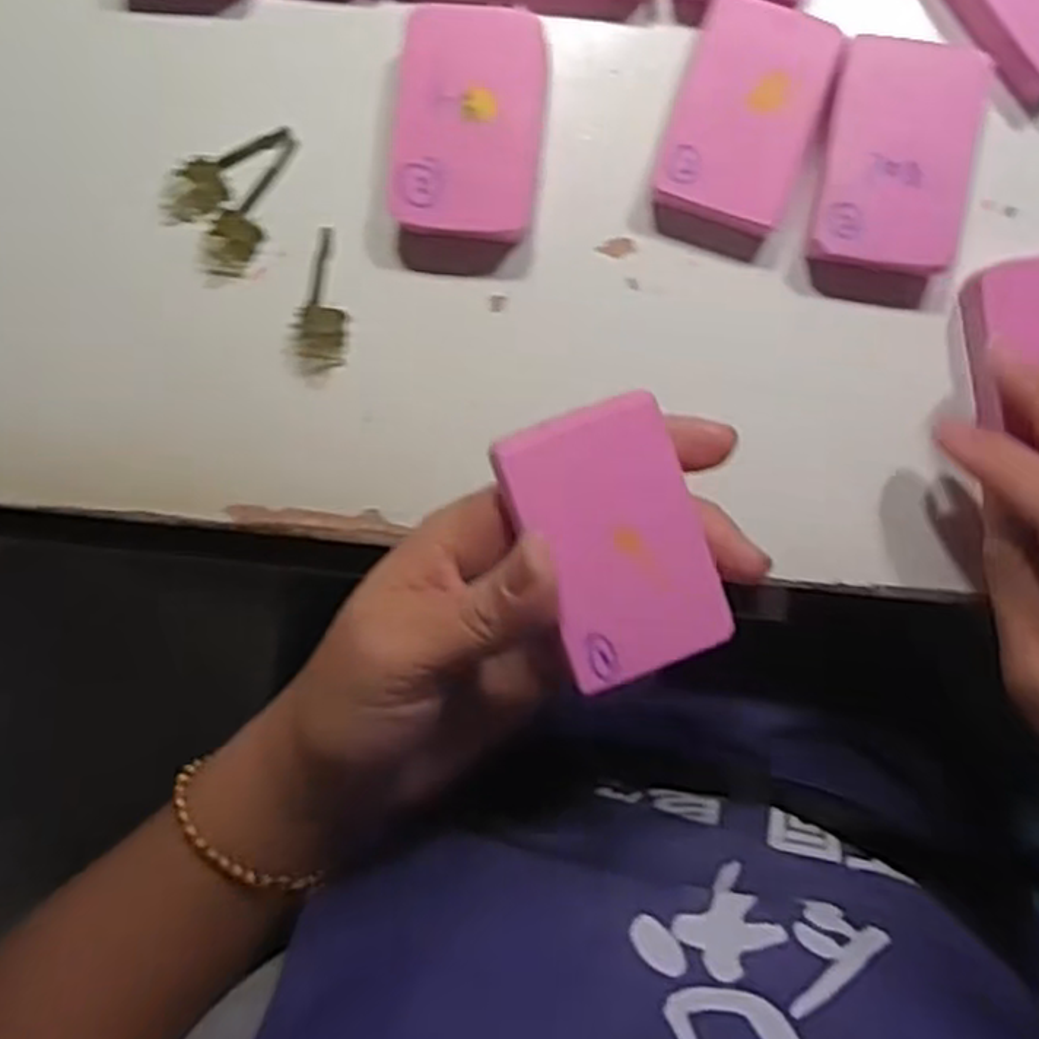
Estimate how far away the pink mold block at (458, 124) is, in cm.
32.4
